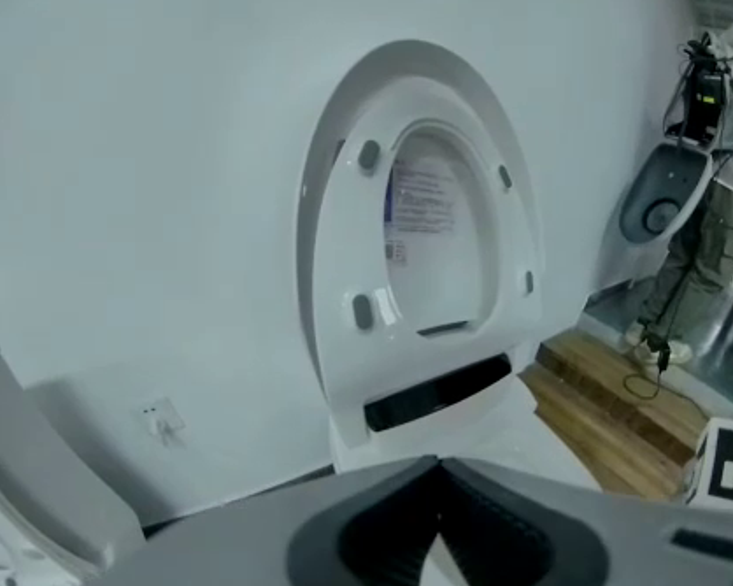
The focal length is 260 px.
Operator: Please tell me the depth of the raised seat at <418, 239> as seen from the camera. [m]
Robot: Approximately 0.399 meters.
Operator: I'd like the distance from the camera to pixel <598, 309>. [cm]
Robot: The camera is 108.7 centimeters from pixel <598, 309>.
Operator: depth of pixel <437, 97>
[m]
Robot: Depth: 0.337 meters.
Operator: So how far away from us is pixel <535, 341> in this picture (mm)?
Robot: The depth is 952 millimeters.
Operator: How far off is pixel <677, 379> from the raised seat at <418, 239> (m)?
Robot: It comes to 1.317 meters.
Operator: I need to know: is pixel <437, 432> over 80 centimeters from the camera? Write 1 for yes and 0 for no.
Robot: 0
